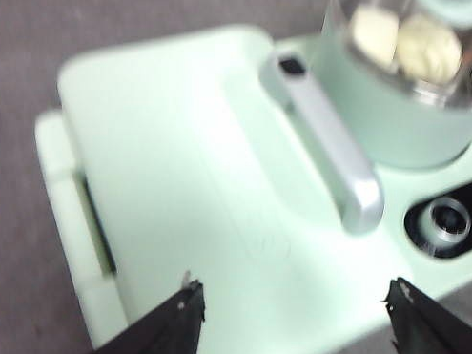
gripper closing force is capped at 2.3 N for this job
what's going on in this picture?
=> a blurry close-up of a pale green toy-like appliance with a grey handle and a round pot holding pale food pieces, with dark gripper tips at the bottom edge.
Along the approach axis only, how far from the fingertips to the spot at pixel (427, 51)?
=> ~244 mm.
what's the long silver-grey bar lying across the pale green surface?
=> it looks like a handle.
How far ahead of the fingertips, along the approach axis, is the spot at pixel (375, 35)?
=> ~235 mm.
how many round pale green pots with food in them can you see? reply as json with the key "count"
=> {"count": 1}
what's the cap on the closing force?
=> 2.3 N
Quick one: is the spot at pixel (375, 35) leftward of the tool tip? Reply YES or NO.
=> NO.
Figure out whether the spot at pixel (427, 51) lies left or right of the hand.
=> Right.
